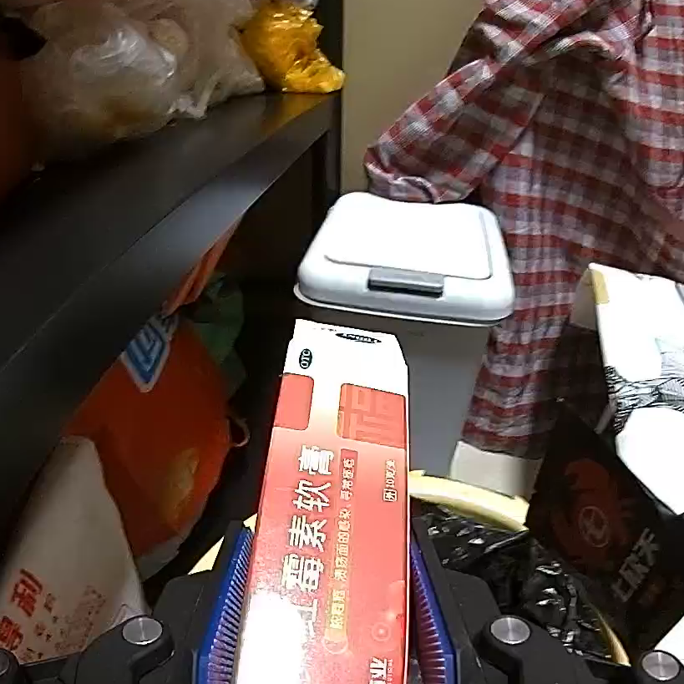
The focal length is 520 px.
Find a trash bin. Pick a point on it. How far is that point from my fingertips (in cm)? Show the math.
Where the fingertips would meet: pixel (328, 538), depth ~ 13.1 cm
Trash bin: pixel (422, 273), depth ~ 42.2 cm
Forward = object depth - fingertip depth = 42.2 - 13.1 = 29.1 cm
Right of the fingertips ~ 7.9 cm
Down from the fingertips ~ -14.5 cm
Straight-line distance = sqrt(forward**2 + right**2 + down**2) = sqrt(29.1**2 + 7.9**2 + (-14.5)**2) = 33.5 cm
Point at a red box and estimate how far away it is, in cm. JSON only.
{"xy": [320, 665], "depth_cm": 9.0}
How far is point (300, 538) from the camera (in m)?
0.10
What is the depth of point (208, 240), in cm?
26.4
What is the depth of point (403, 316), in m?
0.43
